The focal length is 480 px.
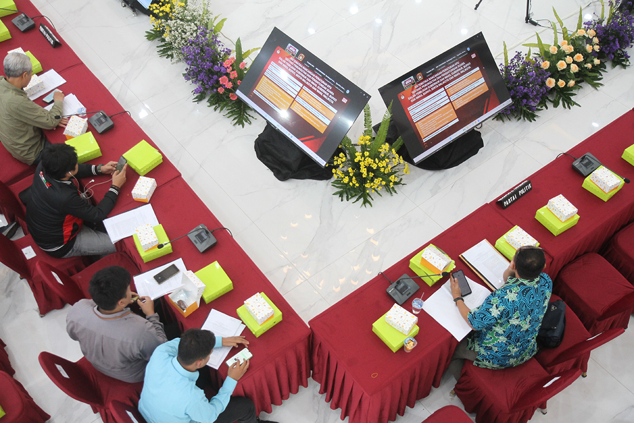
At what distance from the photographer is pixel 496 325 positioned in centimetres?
292

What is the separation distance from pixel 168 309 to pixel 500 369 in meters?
2.32

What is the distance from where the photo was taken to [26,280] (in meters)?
3.99

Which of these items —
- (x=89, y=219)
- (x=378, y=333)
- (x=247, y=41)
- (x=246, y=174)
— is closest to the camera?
(x=378, y=333)

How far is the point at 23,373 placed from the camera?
3611mm

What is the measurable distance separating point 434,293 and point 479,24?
424 cm

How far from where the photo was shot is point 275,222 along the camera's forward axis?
4.48 metres

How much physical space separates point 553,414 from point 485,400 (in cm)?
69

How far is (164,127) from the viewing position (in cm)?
514

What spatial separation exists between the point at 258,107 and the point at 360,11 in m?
2.68

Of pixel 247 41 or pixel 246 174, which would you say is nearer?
pixel 246 174

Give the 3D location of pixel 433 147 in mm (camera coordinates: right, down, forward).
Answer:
(1044, -572, 4285)

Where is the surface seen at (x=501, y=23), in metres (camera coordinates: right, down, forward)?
(2.33, -2.38, 6.05)

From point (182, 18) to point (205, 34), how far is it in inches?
16.1

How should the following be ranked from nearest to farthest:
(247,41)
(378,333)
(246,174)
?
1. (378,333)
2. (246,174)
3. (247,41)

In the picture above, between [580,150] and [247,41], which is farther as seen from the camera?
[247,41]

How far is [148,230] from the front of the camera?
337 centimetres

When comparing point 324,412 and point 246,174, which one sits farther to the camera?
point 246,174

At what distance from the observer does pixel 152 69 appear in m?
5.64

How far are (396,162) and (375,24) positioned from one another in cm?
256

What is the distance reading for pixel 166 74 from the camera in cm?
559

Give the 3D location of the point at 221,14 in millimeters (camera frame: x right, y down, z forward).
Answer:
(-1229, -2519, 6141)

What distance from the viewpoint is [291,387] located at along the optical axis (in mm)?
3391
